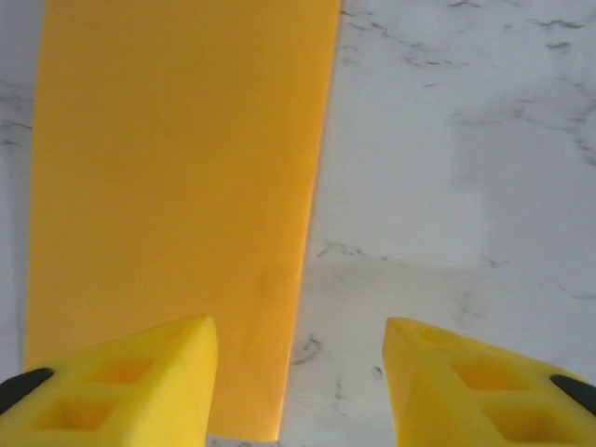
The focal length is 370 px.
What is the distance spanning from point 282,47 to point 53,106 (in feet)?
0.27

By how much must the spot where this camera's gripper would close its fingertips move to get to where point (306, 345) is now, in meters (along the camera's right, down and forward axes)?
(0.003, 0.015, 0.036)

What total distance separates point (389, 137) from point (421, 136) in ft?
0.04

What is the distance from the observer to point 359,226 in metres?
0.13

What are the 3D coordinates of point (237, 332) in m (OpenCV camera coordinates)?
(-0.021, 0.040, 0.131)

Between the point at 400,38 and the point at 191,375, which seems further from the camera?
the point at 400,38

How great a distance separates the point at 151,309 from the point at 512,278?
0.420 ft

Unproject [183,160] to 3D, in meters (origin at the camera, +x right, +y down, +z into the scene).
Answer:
(-0.039, -0.021, 0.126)

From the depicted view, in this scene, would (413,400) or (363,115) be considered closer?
(413,400)

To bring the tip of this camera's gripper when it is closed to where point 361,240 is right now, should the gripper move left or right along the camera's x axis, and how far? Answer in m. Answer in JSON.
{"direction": "right", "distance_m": 0.022}

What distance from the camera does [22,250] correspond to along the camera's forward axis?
0.13 m

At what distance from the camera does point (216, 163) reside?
12.6 centimetres

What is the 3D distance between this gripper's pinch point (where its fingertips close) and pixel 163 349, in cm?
3.6

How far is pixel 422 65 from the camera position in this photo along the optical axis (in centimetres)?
12.1

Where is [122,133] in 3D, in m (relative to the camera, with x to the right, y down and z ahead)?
(-0.061, -0.031, 0.126)

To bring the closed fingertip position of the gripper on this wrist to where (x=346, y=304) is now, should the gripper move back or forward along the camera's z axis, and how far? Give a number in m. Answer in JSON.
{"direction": "forward", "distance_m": 0.034}

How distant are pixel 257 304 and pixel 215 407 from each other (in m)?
0.04

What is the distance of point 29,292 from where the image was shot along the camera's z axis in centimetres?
13.3

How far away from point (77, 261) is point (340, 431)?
0.11m

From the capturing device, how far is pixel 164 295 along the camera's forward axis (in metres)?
0.13

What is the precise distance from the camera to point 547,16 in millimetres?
118

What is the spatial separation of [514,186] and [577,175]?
0.02 metres

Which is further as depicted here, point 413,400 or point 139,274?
point 139,274

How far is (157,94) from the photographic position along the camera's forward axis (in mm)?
124

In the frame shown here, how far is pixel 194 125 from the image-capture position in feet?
0.41
